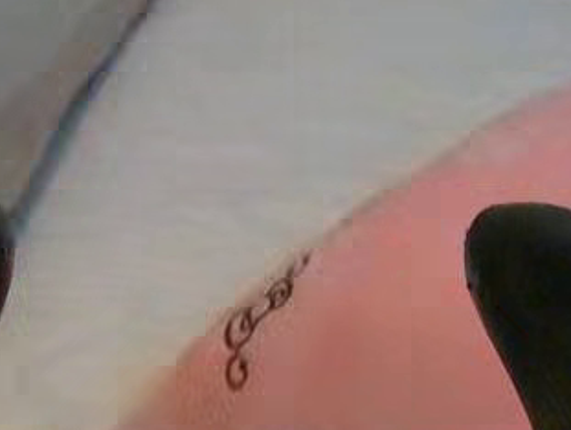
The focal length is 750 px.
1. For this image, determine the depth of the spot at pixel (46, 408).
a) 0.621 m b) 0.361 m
b
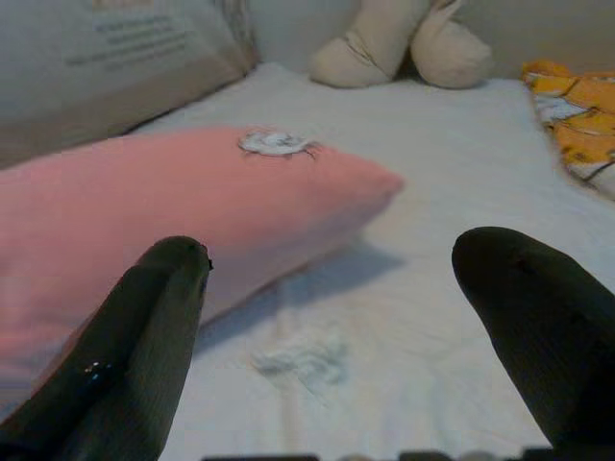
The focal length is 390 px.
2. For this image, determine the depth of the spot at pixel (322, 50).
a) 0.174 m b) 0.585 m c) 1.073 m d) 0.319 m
c
